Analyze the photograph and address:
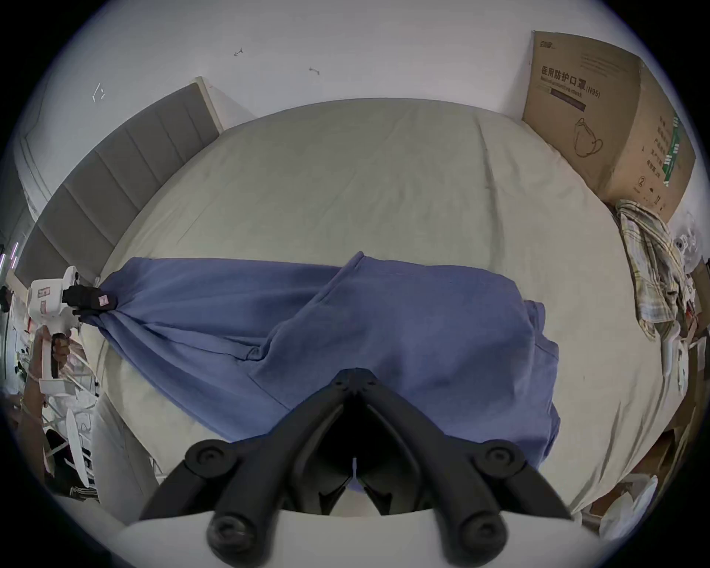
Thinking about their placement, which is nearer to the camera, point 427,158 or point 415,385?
point 415,385

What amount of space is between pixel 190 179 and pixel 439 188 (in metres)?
0.672

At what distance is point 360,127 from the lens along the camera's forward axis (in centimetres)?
43.1

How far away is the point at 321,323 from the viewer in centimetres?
18.6

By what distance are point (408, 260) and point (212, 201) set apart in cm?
39.1

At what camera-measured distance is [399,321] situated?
17.6 cm

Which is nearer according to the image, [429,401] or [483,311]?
[429,401]

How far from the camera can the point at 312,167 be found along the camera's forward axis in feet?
1.103

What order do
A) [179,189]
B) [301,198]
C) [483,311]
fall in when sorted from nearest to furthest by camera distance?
1. [483,311]
2. [301,198]
3. [179,189]

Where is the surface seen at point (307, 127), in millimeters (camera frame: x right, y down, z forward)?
(-136, -453, 486)

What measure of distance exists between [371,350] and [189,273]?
0.867 ft

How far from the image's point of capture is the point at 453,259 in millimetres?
205

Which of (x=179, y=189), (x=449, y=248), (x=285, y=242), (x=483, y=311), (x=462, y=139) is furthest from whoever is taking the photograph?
(x=179, y=189)

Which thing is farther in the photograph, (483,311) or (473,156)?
(473,156)

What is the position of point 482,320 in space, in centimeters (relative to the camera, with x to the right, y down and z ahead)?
(11.7, 3.3, 16.9)

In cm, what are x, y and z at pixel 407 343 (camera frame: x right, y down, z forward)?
(4.4, 4.9, 16.7)

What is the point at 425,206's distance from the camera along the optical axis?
9.87 inches

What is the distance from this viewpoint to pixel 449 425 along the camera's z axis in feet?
0.424

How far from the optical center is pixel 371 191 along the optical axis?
0.277 meters

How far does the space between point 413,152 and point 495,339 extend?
1.118 ft

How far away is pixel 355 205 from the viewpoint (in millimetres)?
264

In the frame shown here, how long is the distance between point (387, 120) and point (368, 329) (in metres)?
0.558

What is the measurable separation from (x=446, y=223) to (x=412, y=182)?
9.5cm
